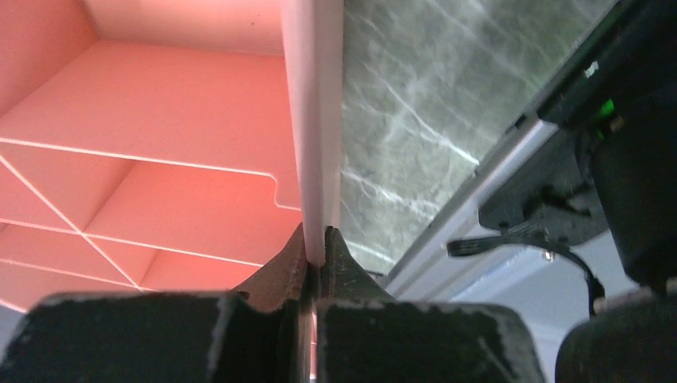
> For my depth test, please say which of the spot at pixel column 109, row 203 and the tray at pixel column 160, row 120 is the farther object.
I'd go with the spot at pixel column 109, row 203.
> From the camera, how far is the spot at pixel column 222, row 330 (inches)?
About 1.3 in.
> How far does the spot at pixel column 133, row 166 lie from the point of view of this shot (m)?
Depth: 0.189 m.
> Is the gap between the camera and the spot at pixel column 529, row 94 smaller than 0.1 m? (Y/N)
N
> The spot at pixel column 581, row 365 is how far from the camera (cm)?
10.0 cm, roughly.
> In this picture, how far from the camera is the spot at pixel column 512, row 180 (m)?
I'd say 0.188 m.
